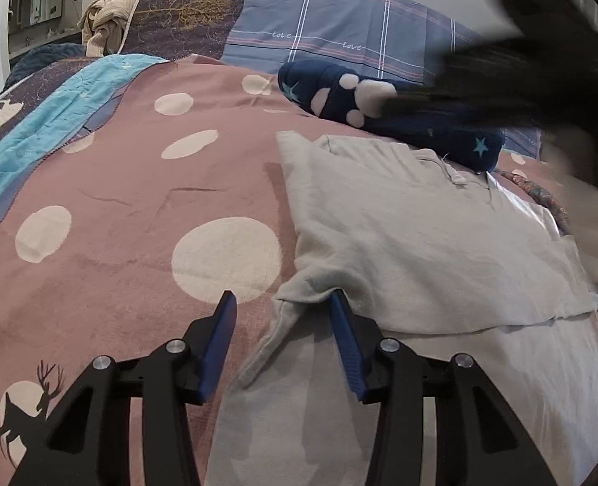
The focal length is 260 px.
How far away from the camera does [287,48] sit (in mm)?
710

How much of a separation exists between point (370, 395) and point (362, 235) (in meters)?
0.13

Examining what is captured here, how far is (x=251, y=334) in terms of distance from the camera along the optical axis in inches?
5.03

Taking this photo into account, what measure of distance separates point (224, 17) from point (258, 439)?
1.12 meters

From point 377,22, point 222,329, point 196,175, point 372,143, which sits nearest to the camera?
point 222,329

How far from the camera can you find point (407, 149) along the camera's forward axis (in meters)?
0.30

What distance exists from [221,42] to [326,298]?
0.97m

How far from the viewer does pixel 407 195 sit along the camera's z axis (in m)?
0.23

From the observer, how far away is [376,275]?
0.16 meters

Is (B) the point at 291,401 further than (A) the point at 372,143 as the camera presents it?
No

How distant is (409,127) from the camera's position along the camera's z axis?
0.33 metres

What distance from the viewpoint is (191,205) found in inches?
7.43

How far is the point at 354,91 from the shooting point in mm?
329

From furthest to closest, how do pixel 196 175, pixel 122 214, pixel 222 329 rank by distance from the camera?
pixel 196 175
pixel 122 214
pixel 222 329

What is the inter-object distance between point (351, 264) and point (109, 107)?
0.45 m

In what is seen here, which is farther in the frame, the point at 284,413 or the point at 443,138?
the point at 443,138

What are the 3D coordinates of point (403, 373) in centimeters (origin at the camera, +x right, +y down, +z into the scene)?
(3.2, 3.9, 6.6)

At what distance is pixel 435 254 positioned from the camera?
186mm

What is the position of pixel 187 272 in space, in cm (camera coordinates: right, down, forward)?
(-6.7, 1.8, 14.7)

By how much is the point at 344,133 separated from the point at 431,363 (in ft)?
1.01

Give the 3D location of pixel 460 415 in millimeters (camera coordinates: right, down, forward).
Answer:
(45, 48, 50)

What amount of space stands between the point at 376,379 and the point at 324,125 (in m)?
0.33

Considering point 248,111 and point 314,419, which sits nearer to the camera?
point 314,419
